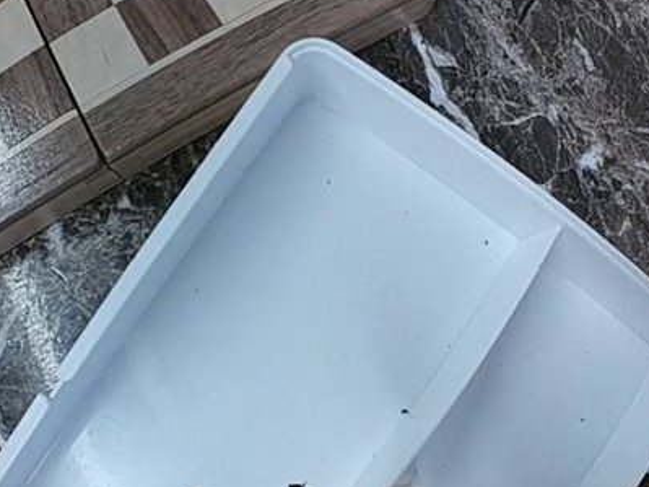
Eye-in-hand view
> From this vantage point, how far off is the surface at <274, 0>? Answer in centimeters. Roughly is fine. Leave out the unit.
19
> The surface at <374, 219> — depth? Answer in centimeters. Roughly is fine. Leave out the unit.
20
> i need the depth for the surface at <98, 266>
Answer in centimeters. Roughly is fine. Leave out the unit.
20
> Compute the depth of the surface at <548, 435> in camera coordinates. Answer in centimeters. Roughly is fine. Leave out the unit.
20
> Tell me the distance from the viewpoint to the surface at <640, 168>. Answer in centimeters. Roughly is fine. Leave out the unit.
21
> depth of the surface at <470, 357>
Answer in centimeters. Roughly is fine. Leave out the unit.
18
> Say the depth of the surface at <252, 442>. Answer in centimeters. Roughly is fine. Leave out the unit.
19
